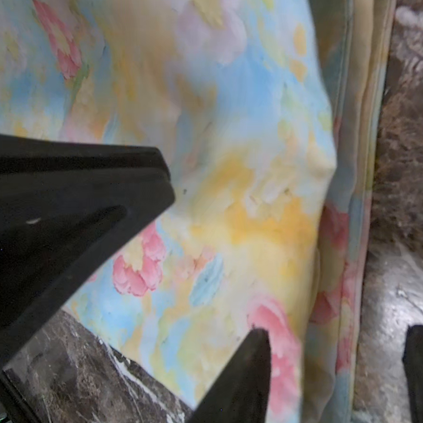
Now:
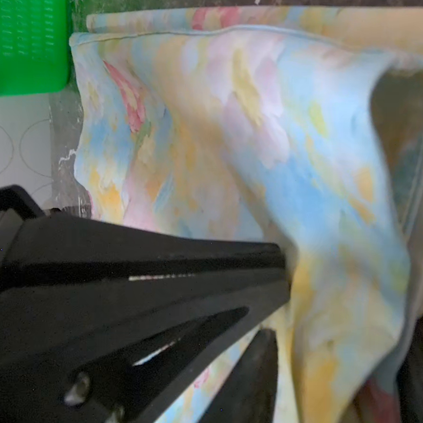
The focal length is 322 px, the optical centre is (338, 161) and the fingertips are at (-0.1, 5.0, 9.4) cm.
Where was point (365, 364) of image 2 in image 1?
[321, 192]
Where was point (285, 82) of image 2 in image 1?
out of view
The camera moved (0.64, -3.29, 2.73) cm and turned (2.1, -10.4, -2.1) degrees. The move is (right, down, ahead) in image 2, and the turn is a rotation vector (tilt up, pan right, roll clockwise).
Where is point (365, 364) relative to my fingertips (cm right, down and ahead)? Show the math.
Same point in image 1: (321, 192)
Lens distortion: small
Corrected for the turn = (321, 192) rotated by (-2.1, 10.4, 2.1) degrees = (378, 205)
Parallax in y = 205 - 364 = -159 px
Pixels from centre = 205 - 161 = 44 px
Depth = (focal length · move down - pixels from centre · move ahead) / parallax = (322 · (-3.29) - 44 · 2.73) / (-159) = (-1059.38 - 120.12) / (-159) = -1179.5 / (-159) = 7.4 cm
Right of the camera ≈ 0.6 cm
Down from the camera ≈ 4.4 cm
From the fingertips = (right, down, depth) - fingertips = (0.6, 4.4, 7.4) - (-0.1, 5.0, 9.4) = (0.7, -0.6, -2.0) cm
Between the fingers? maybe
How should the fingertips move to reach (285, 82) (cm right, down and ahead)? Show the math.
Same point in image 1: out of view, so can't triangulate
Depth ≈ 9.0 cm
Right of the camera = (x - centre x) · depth / focal length = (285 - 338) · 9.0 / 322 = -1.5 cm
Down from the camera = (y - centre y) · depth / focal length = (82 - 161) · 9.0 / 322 = -2.2 cm
From the fingertips = (right, down, depth) - fingertips = (-1.5, -2.2, 9.0) - (-0.1, 5.0, 9.4) = (-1.4, -7.2, -0.4) cm
Between the fingers? no
